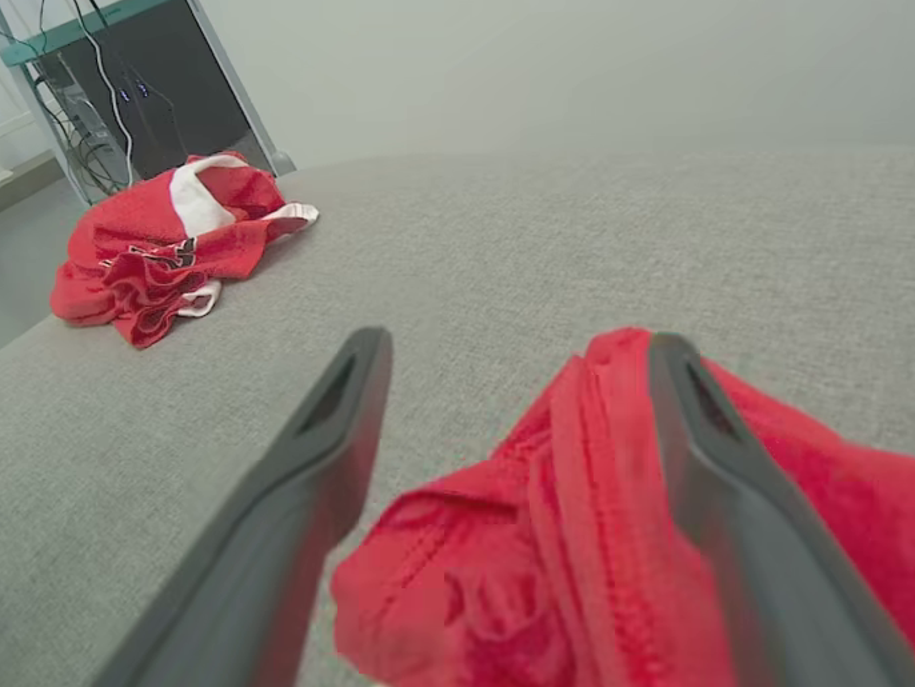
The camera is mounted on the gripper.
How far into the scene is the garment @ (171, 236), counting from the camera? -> approximately 38.3 centimeters
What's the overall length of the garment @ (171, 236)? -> approximately 14.8 centimeters
